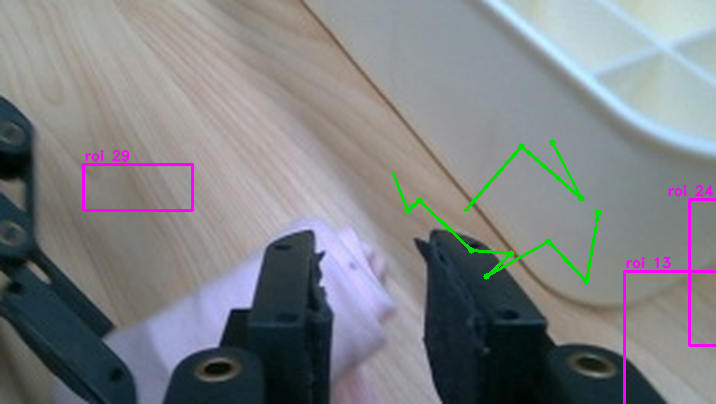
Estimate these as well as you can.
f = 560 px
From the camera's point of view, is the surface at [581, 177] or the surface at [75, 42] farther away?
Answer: the surface at [75, 42]
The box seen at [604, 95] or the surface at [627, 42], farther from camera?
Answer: the surface at [627, 42]
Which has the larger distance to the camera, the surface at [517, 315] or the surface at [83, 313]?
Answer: the surface at [83, 313]
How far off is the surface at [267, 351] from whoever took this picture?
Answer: 6.8 cm
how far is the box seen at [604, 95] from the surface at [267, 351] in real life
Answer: 9.5 cm
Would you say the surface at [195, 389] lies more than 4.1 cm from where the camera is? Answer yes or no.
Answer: yes
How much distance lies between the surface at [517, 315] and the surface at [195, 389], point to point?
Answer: 4.0 cm
